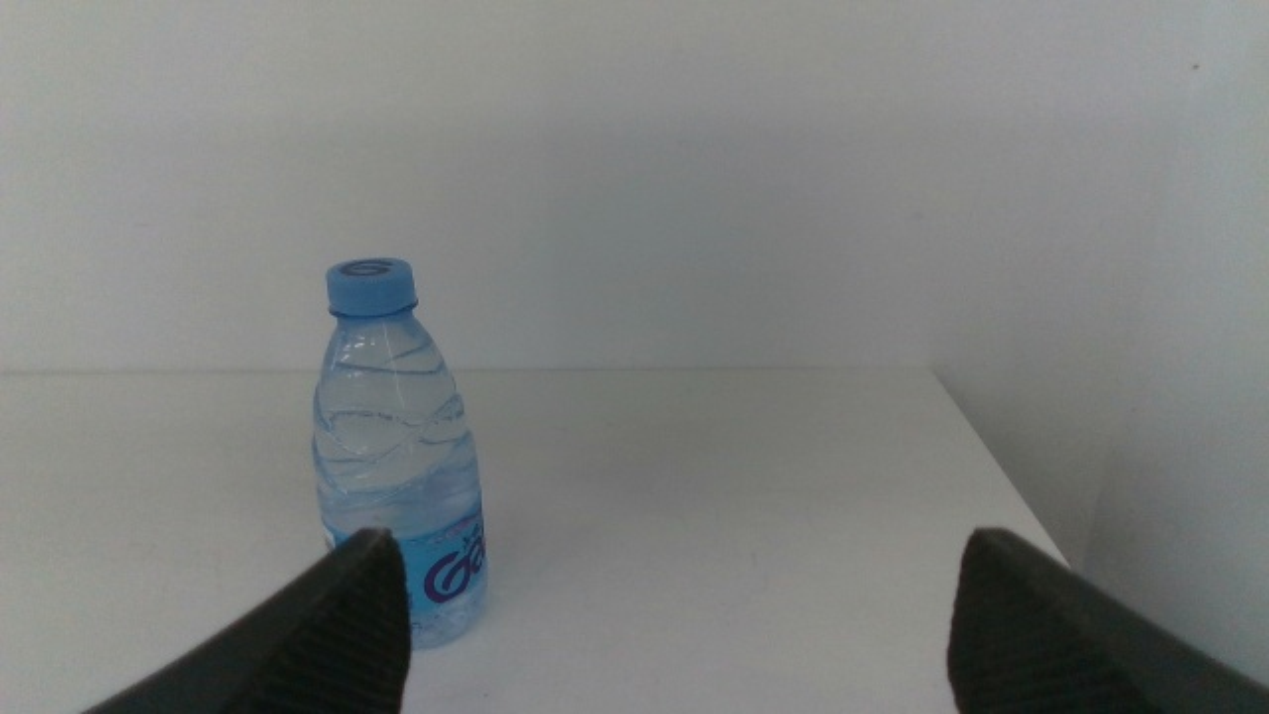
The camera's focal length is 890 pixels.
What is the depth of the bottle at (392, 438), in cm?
37.1
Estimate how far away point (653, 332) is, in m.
0.639
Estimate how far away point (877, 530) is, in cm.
46.4
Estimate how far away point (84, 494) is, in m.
0.502
